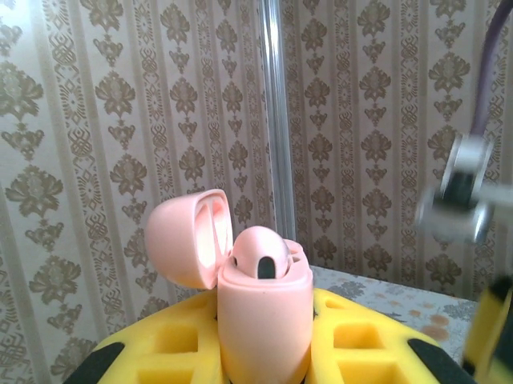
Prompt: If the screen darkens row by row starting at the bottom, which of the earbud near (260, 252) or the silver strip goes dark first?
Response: The earbud

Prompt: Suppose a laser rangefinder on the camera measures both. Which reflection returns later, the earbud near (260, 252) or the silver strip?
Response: The silver strip

